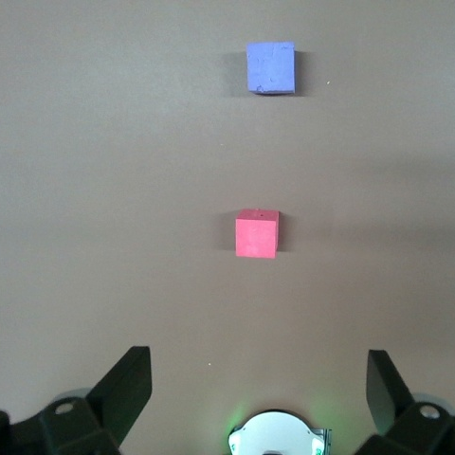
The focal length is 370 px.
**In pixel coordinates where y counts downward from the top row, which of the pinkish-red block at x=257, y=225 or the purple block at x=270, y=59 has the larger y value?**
The pinkish-red block

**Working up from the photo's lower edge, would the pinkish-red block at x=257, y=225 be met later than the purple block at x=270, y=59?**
No

